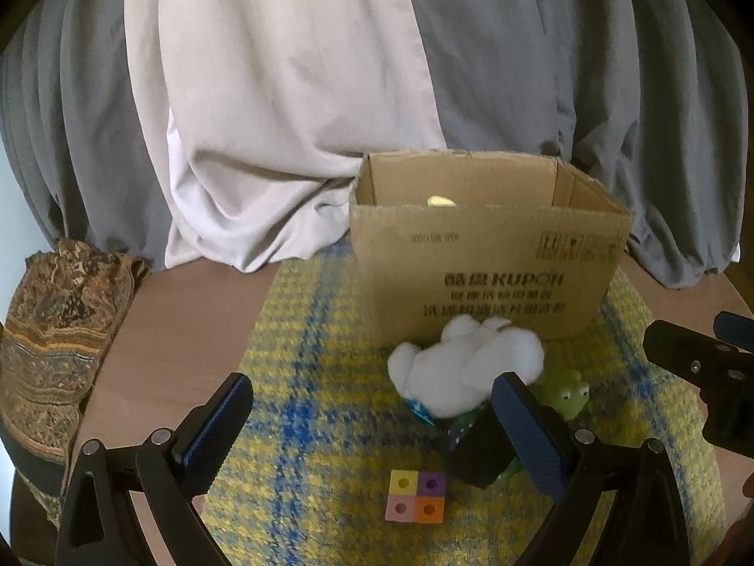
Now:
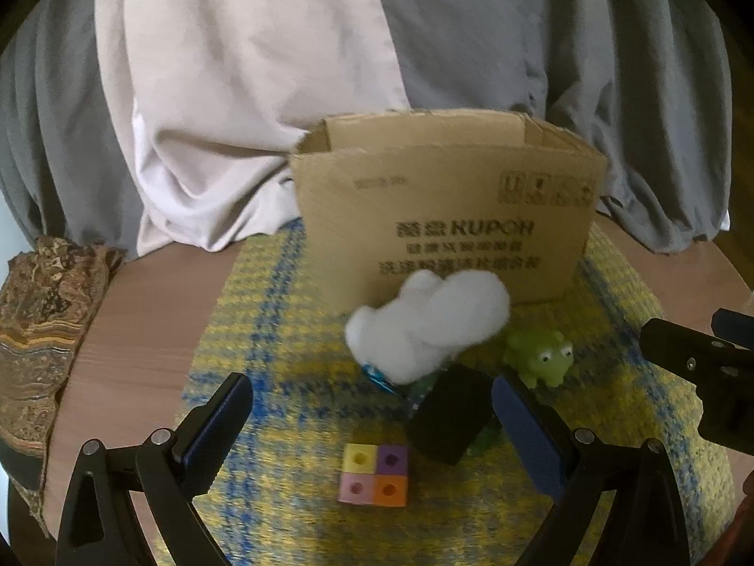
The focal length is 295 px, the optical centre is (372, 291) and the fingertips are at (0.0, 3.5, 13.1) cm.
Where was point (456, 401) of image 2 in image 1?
[491, 435]
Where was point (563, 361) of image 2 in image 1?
[580, 400]
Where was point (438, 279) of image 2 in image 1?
[477, 324]
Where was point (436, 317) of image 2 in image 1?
[476, 361]
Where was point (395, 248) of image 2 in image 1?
[440, 294]
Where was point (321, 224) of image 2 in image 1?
[375, 271]
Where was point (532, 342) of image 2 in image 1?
[554, 382]
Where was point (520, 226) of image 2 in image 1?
[551, 277]
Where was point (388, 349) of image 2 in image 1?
[431, 387]
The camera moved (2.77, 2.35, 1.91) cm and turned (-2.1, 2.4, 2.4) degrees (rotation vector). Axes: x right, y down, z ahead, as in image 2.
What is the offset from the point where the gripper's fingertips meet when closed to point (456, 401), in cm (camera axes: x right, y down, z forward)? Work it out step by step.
Same point in image 1: (491, 435)
Lens distortion: too large to triangulate
Depth ≈ 14.6 cm
Right of the camera ≈ 4.5 cm
Down from the camera ≈ 5.9 cm
From the fingertips = (right, down, depth) - fingertips = (4.5, 5.9, 14.6) - (0.0, 3.5, 13.1) = (4.5, 2.4, 1.5) cm
Is that point where the fingertips would close? no
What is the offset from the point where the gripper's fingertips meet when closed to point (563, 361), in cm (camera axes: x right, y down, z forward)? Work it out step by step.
Same point in image 1: (580, 400)
Lens distortion: too large to triangulate
Depth ≈ 16.9 cm
Right of the camera ≈ 13.2 cm
Down from the camera ≈ 4.9 cm
From the fingertips = (right, down, depth) - fingertips = (13.2, 4.9, 16.9) - (0.0, 3.5, 13.1) = (13.2, 1.4, 3.8) cm
Is that point where the fingertips would close? no
